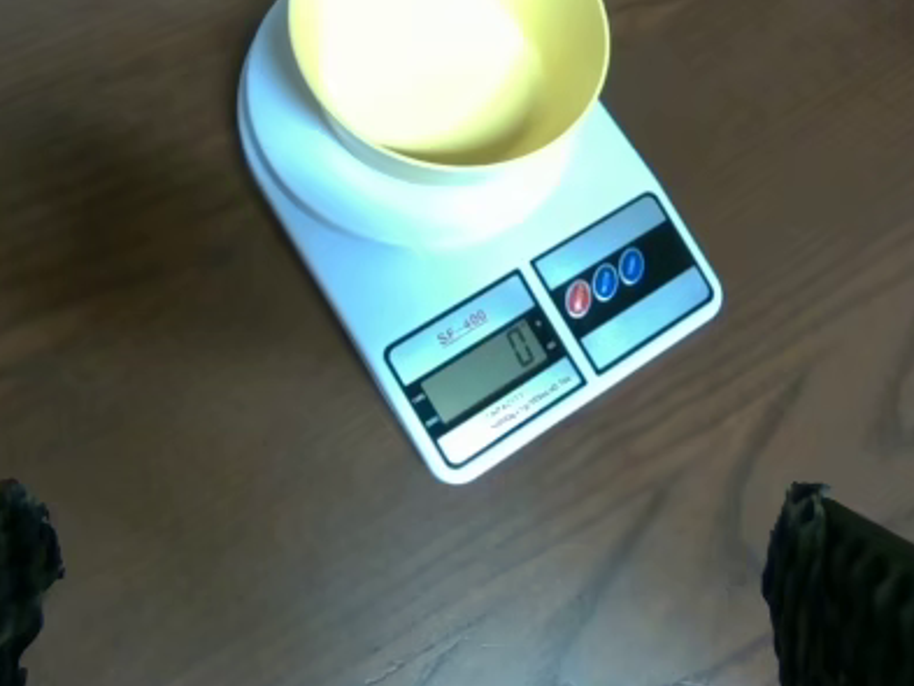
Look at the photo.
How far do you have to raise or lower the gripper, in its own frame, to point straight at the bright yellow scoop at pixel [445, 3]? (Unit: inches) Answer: Up 1.3 in.
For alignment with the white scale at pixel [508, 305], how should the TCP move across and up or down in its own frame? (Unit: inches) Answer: Right 1.5 in, then down 3.1 in.
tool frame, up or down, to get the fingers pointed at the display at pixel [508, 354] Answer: Down.
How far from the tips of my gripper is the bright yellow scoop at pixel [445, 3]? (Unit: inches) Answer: 10.7 in.
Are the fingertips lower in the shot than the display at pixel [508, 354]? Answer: Yes.
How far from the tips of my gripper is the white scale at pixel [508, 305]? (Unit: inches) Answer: 8.7 in.
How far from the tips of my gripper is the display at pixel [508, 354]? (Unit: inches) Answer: 8.5 in.
